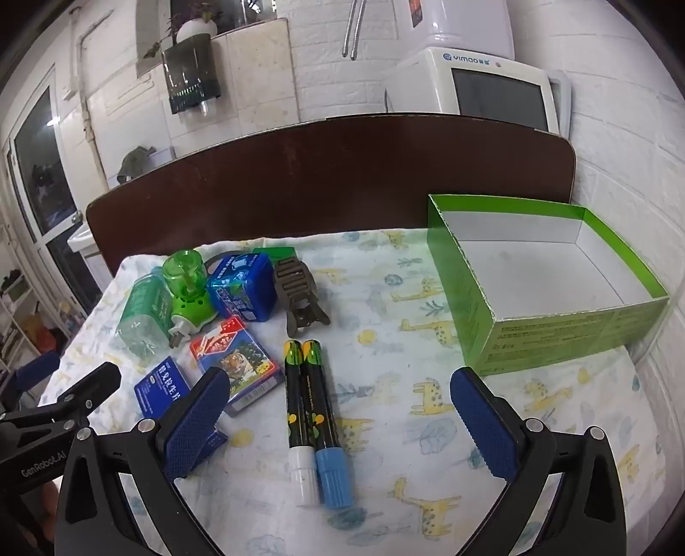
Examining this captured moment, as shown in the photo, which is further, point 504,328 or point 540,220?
point 540,220

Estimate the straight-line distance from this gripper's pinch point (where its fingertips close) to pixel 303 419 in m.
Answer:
0.066

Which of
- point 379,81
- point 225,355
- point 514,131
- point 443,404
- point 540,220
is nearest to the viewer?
point 443,404

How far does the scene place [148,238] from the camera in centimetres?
35.0

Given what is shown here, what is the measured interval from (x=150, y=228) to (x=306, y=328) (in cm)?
32.2

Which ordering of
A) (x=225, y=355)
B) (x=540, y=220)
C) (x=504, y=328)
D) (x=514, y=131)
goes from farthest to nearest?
(x=540, y=220), (x=514, y=131), (x=225, y=355), (x=504, y=328)

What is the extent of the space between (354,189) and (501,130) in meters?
0.208

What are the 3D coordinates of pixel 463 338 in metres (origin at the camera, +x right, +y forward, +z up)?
(0.102, 0.200, -0.038)

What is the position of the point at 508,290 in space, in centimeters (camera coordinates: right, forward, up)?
(18.5, 24.9, 0.2)

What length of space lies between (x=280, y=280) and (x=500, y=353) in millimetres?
196

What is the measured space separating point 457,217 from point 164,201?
413 millimetres

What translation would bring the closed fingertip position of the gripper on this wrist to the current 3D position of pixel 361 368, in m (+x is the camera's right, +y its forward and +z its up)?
(0.015, 0.077, -0.025)

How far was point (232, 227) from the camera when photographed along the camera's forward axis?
0.339 meters

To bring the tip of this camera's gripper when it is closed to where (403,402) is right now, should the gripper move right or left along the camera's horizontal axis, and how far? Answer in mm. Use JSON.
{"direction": "right", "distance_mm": 45}

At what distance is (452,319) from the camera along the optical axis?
0.765 ft

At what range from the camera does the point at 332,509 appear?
0.402 feet

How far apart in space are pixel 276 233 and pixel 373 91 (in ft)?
2.014

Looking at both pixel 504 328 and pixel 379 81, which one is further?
pixel 379 81

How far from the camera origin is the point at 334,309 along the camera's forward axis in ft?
0.864

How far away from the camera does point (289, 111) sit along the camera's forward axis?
0.654 meters

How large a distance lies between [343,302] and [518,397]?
7.41 inches

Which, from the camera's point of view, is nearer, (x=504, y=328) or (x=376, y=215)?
(x=504, y=328)

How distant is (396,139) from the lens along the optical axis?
10.24 inches

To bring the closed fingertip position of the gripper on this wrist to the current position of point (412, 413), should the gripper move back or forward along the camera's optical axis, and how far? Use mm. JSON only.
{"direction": "forward", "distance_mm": 41}

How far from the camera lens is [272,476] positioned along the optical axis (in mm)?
142

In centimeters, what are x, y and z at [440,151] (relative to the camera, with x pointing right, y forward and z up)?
(11.7, 26.3, 16.7)

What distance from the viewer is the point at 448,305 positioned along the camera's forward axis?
0.810 feet
